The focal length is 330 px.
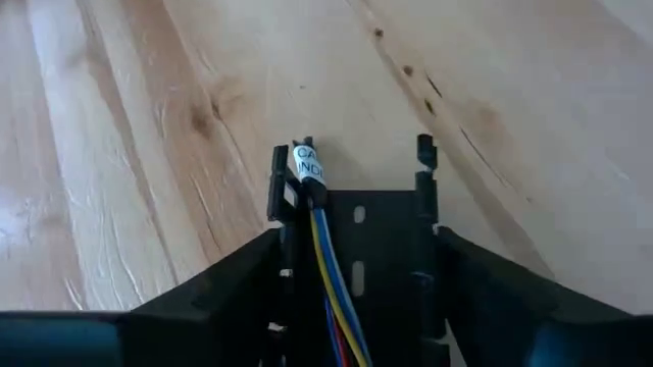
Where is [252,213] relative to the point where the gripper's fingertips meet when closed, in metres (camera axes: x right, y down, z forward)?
(-0.043, -0.007, 0.032)

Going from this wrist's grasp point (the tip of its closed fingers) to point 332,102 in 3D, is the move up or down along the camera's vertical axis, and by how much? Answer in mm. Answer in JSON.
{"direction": "up", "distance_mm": 57}

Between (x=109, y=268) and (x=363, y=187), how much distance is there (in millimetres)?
120

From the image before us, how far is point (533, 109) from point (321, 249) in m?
0.101

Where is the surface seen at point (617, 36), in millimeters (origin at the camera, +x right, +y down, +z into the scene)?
(117, -61, 132)

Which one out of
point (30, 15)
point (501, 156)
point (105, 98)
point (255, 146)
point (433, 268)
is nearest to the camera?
point (433, 268)

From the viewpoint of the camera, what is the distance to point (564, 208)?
0.117 m

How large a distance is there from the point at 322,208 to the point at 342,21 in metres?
0.104

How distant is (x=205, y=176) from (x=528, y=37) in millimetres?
154

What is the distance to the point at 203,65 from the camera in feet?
0.564

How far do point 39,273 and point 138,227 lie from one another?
0.054 m

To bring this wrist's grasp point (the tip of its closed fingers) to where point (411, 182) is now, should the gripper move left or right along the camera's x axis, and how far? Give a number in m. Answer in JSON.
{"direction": "right", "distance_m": 0.023}

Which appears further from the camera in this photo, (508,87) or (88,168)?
(88,168)

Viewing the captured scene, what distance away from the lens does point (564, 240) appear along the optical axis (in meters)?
0.114

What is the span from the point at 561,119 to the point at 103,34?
0.802 feet

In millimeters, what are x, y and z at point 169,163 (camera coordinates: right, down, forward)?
(-76, -11, 158)

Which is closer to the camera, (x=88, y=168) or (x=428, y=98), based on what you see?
(x=428, y=98)

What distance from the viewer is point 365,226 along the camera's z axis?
108 mm

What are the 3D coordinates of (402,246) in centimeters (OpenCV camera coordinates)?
(2.3, 1.9, 10.4)

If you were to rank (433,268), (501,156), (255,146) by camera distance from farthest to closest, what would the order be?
(255,146) → (501,156) → (433,268)

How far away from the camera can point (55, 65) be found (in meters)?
0.196

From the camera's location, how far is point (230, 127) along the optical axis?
0.157 metres

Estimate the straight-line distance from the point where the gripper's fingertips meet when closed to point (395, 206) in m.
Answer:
0.017

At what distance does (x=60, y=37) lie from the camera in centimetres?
20.3

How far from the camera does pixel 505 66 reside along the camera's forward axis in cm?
13.8

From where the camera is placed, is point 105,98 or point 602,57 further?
point 105,98

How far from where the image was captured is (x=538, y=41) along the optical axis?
13.8 centimetres
